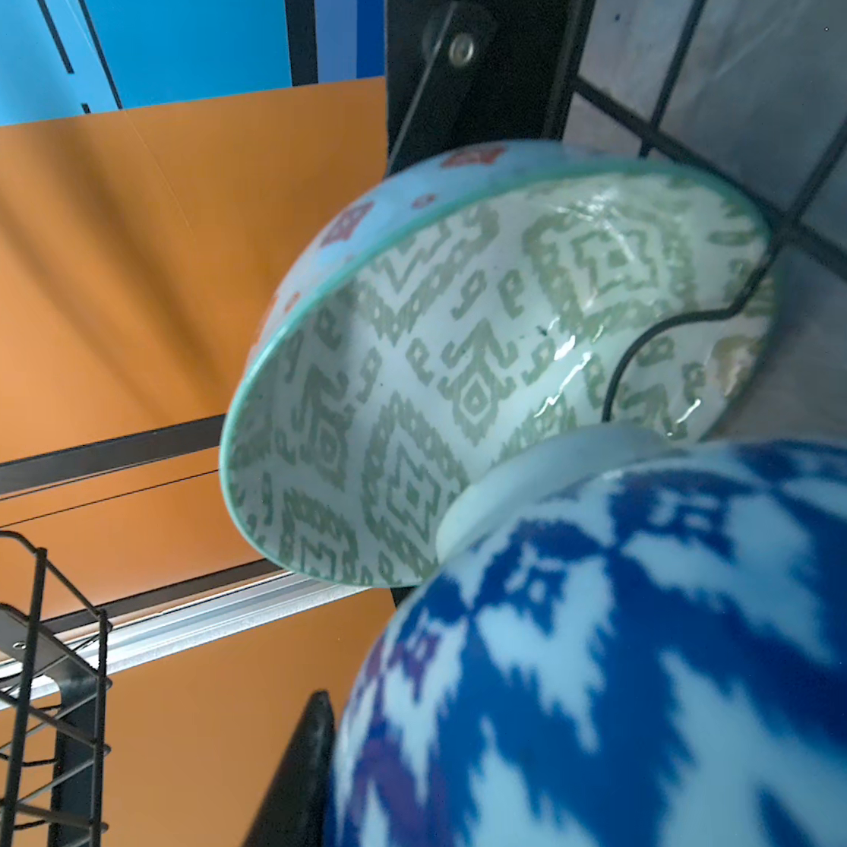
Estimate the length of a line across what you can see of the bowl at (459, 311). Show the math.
Real span ≈ 9.4 cm
Edges: (238, 527), (642, 160)
Span in the image = √((642 - 238)² + (527 - 160)²) = 546 px
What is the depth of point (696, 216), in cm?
8.4
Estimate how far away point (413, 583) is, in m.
0.155
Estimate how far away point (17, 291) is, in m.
0.234
